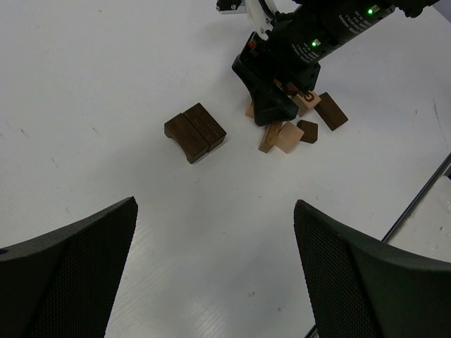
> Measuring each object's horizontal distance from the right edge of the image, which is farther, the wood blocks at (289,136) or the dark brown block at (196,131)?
the dark brown block
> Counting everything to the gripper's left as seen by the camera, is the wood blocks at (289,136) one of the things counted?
no
